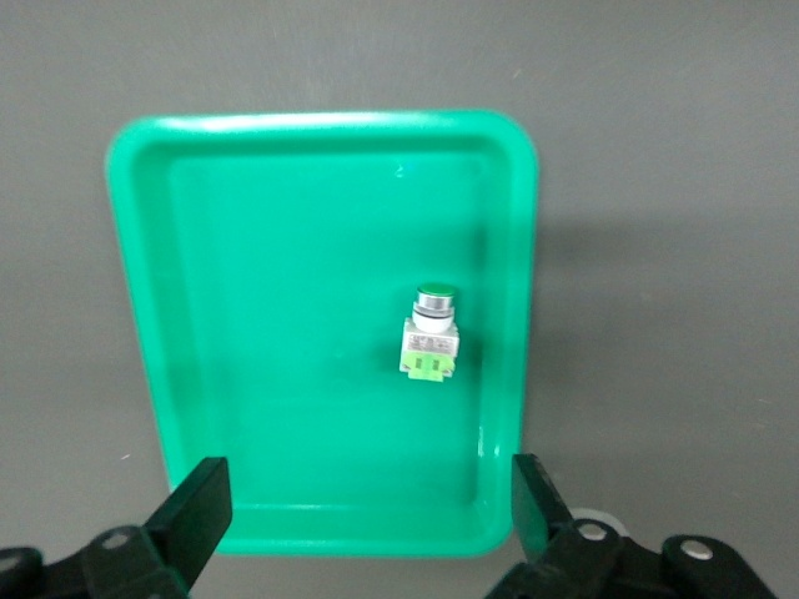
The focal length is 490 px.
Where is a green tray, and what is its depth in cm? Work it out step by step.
Pixel: (281, 236)
Edges: (139, 333), (527, 333)
Size in the image = 527 - 139 = 388 px
Actual size: about 26.2 cm
Distance from the camera = focal length * actual size / size in the image = 490 * 26.2 / 388 = 33.1 cm
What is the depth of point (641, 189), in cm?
31.7
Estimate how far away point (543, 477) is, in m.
0.13
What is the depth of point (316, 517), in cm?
39.9
